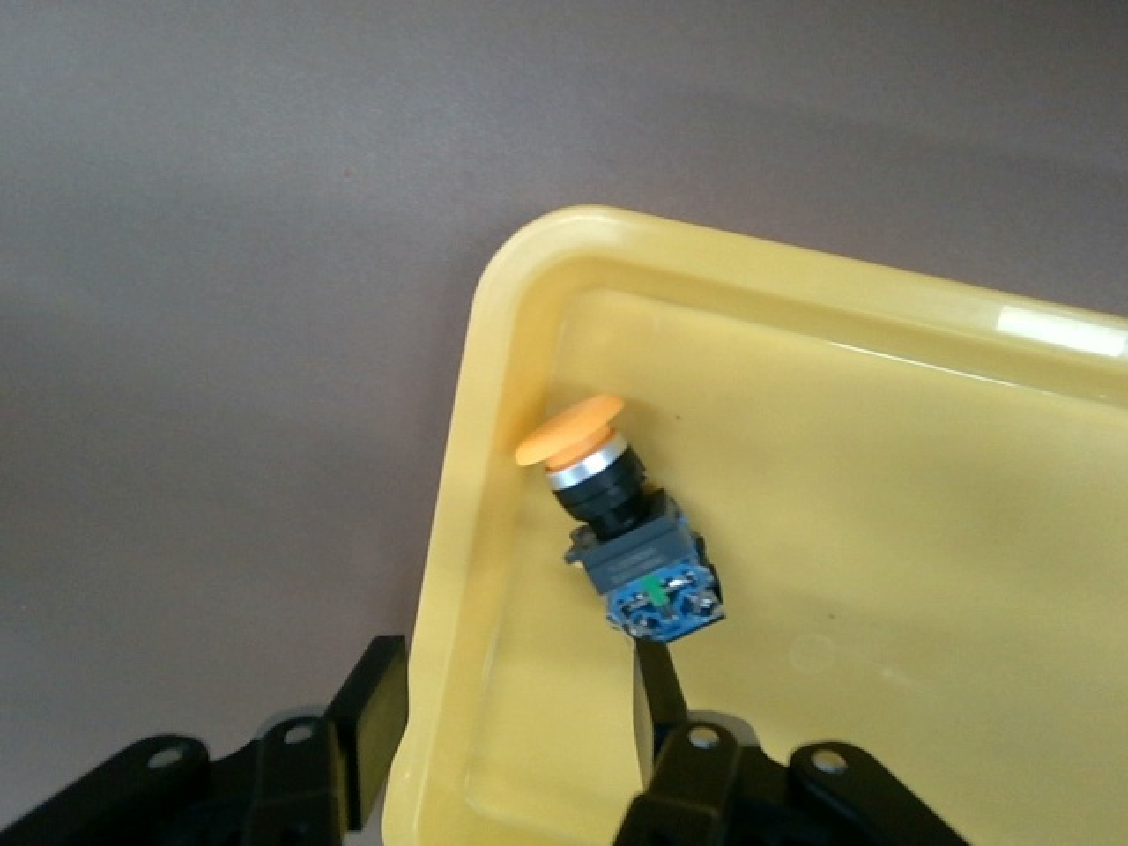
1. Would a person carrying the yellow button over to the tray at (x=890, y=448) have to move it toward the right or the left side of the photo?
A. left
B. right
B
2. Is the width of the yellow button smaller than 2.5cm?
A. Yes
B. No
A
